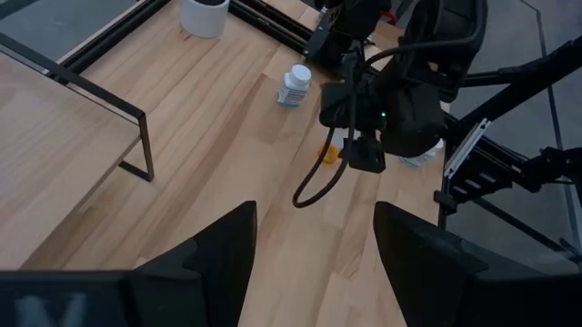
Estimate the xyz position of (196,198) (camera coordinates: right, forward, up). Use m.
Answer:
(-0.153, 0.468, -0.051)

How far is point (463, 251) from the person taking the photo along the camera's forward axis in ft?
0.225

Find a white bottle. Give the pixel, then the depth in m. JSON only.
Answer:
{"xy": [293, 84], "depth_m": 0.556}

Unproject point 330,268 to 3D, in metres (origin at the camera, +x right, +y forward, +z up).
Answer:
(0.063, 0.494, -0.172)

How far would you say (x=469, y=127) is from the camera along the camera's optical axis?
0.698m

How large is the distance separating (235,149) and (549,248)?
2.555m

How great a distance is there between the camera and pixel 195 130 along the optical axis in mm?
519

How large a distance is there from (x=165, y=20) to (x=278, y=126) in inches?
12.76

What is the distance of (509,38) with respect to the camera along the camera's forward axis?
3.120 m

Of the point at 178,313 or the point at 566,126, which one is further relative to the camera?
the point at 566,126

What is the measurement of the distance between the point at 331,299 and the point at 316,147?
28.0 centimetres

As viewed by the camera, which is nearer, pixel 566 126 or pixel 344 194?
pixel 344 194

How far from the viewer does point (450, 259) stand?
0.065 metres

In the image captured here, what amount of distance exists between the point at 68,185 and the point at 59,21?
64.66 inches

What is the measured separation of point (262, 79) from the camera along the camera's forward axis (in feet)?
2.045

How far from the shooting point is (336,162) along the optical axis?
593mm

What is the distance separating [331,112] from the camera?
1.381ft

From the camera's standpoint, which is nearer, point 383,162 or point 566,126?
point 383,162
